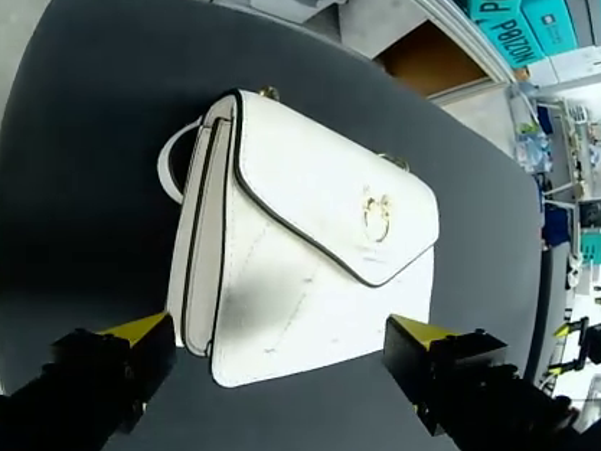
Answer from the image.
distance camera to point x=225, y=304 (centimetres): 12
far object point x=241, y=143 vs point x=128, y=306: point x=128, y=306
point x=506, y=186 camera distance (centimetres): 54
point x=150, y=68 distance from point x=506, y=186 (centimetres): 66
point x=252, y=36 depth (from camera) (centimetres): 22
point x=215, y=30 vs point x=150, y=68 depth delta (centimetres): 3
